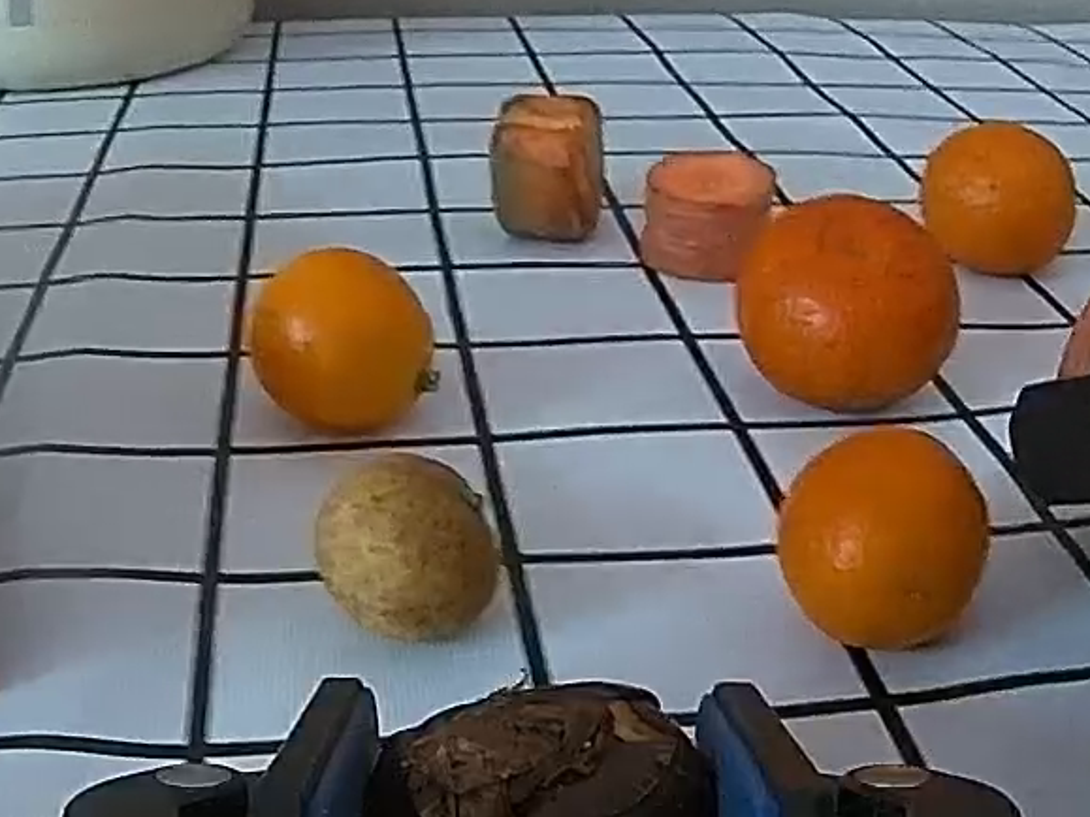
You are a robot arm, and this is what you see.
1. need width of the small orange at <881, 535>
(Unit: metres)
around 0.031 m
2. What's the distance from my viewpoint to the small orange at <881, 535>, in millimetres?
around 191 mm
